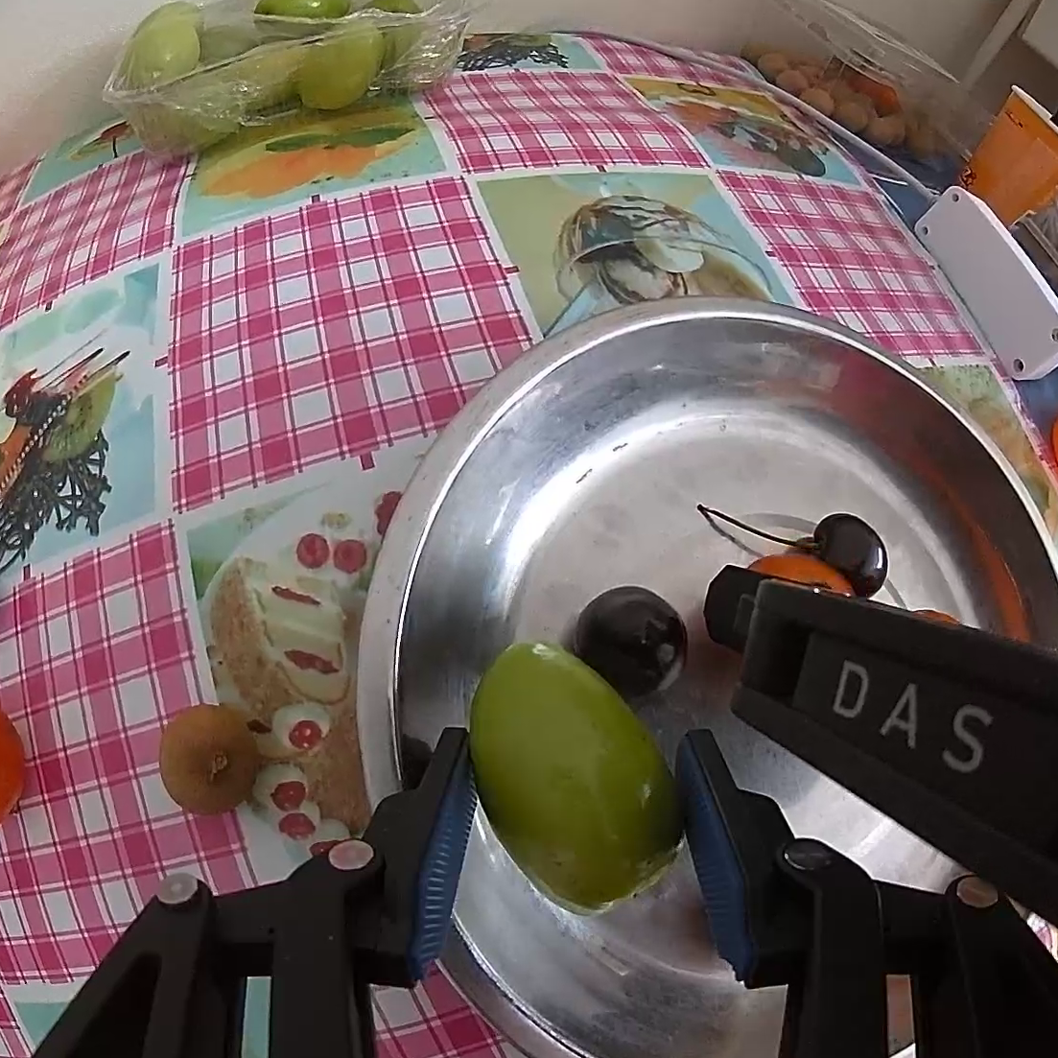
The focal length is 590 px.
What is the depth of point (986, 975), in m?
0.047
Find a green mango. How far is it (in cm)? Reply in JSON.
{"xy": [576, 790], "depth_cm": 9.7}
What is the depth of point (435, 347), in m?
0.175
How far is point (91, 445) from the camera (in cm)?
14.2
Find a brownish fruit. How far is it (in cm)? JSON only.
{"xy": [209, 760], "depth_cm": 11.1}
